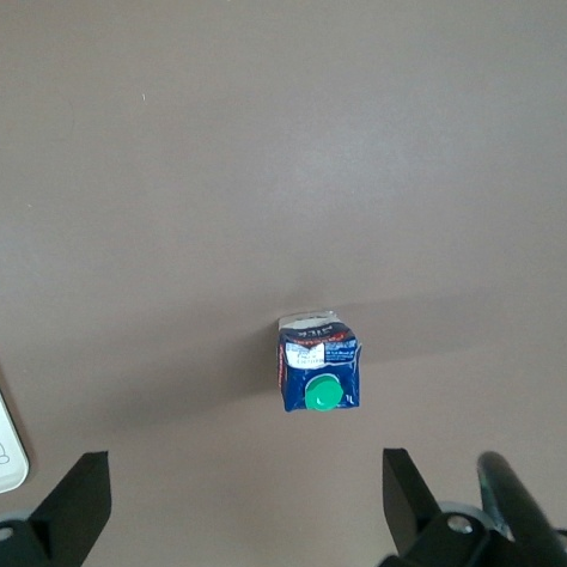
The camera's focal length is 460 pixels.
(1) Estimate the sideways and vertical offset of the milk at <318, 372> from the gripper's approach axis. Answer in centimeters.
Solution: The sideways and vertical offset from the gripper's axis to the milk at <318, 372> is 5.1 centimeters to the right and 4.5 centimeters down.
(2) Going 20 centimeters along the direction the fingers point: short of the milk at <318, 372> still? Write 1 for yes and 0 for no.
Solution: 1
